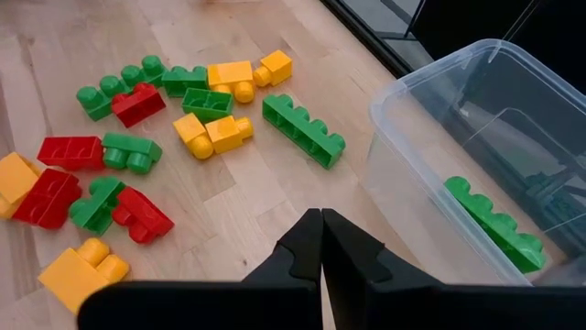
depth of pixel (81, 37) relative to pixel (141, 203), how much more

About 163 mm.

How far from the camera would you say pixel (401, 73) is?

About 457 mm.

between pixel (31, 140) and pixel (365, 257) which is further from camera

Pixel (31, 140).

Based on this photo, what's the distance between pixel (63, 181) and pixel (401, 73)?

About 479 mm.

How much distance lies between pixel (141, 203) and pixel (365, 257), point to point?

About 328 mm.

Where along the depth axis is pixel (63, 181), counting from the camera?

About 342 mm.

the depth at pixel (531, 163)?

About 332 mm.

